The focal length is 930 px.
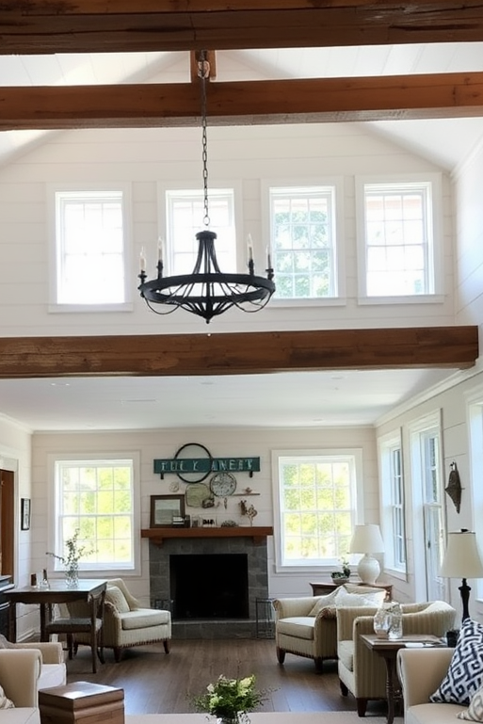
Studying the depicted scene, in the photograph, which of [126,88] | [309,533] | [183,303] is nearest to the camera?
[183,303]

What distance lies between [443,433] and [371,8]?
5.53m

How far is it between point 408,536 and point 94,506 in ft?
13.7

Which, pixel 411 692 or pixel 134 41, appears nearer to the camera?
pixel 134 41

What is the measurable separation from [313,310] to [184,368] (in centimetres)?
133

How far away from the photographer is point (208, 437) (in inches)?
466

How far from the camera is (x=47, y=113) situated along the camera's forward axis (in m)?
5.84

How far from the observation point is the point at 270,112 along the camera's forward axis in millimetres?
5768

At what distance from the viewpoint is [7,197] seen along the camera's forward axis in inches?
307

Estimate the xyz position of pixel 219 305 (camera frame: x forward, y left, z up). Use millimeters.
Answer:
(4875, 115, 291)

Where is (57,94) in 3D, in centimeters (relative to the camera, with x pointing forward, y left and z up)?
(584, 114, 165)

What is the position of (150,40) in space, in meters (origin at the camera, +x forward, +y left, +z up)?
(3.16, 0.31, 1.07)

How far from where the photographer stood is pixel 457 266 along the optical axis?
301 inches

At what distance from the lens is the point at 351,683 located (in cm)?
652

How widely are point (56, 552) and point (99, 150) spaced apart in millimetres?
5640

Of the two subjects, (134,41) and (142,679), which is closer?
(134,41)

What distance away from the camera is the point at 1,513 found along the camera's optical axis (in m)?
10.3

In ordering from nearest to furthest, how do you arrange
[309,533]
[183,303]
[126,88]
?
[183,303], [126,88], [309,533]

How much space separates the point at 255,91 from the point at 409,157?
2.48 m

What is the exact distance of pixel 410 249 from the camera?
7.84 m

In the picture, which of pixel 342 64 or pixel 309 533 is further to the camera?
pixel 309 533

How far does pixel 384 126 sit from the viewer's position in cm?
767

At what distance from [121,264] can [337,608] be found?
331 cm
